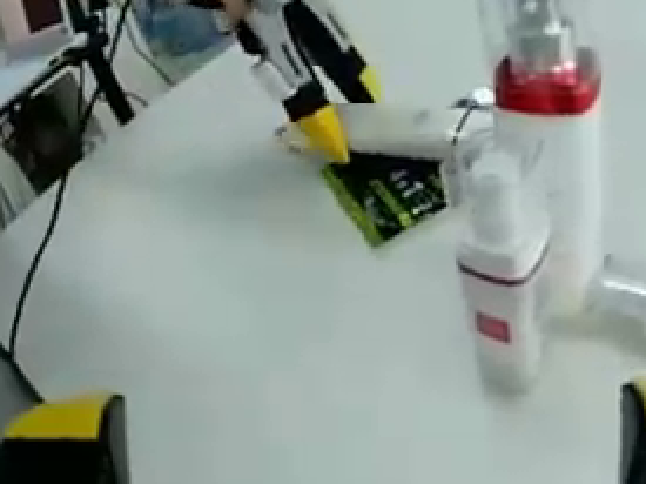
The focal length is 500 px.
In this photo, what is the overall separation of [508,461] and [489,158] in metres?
0.129

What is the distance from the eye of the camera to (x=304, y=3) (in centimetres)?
34.0

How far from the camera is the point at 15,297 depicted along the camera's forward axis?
1.318 ft

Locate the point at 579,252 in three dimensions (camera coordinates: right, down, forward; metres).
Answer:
(0.108, 0.007, 0.190)

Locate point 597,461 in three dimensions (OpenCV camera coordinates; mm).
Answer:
(109, 95, 166)

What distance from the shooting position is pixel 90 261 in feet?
1.322

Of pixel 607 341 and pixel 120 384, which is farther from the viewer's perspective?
pixel 120 384

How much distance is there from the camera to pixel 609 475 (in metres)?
0.159

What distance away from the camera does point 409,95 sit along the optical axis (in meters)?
0.438

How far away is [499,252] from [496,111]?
54 millimetres

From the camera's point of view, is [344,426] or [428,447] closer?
[428,447]

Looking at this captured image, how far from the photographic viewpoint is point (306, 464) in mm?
214

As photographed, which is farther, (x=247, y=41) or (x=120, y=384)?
(x=247, y=41)

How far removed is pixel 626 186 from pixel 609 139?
54 mm

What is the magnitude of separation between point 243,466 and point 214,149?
336mm

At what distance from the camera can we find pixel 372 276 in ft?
0.949

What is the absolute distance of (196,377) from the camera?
27.4cm

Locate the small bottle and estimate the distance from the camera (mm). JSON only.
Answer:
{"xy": [506, 285], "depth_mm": 156}

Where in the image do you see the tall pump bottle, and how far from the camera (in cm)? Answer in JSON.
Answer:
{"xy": [548, 144], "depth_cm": 15.8}
